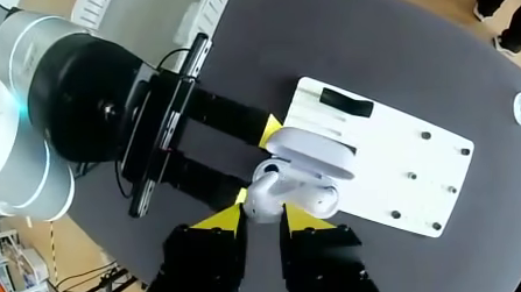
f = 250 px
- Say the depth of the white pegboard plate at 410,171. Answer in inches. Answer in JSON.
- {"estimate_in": 11.9}
